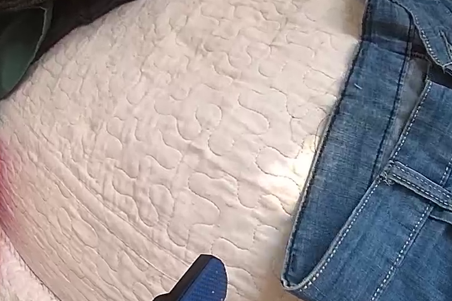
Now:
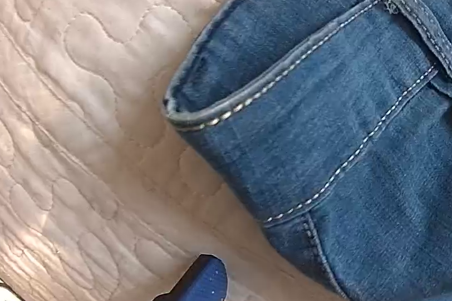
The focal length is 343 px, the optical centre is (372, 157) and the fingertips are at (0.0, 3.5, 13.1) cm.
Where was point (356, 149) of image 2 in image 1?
[386, 275]
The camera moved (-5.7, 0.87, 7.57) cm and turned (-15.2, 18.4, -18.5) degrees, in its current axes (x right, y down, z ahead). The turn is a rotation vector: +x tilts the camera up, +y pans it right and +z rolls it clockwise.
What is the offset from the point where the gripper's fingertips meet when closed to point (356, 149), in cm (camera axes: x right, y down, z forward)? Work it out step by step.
Same point in image 1: (386, 275)
Lens distortion: small
With the camera's turn undone = (386, 275) rotated by (15.2, -18.4, 18.5) degrees = (252, 164)
Parallax in x = 252 - 356 = -104 px
Pixels from centre = 252 - 372 = -120 px
Depth = (focal length * move right - pixels from centre * move ahead) / parallax = (343 * (-5.7) - (-120) * 7.57) / (-104) = (-1955.1 - (-908.4)) / (-104) = -1046.7 / (-104) = 10.1 cm
Right of the camera = (x - centre x) * depth / focal length = (356 - 372) * 10.1 / 343 = -0.5 cm
Down from the camera = (y - centre y) * depth / focal length = (149 - 157) * 10.1 / 343 = -0.2 cm
From the fingertips = (right, down, depth) - fingertips = (-0.5, -0.2, 10.1) - (0.0, 3.5, 13.1) = (-0.5, -3.7, -3.0) cm
Between the fingers? no
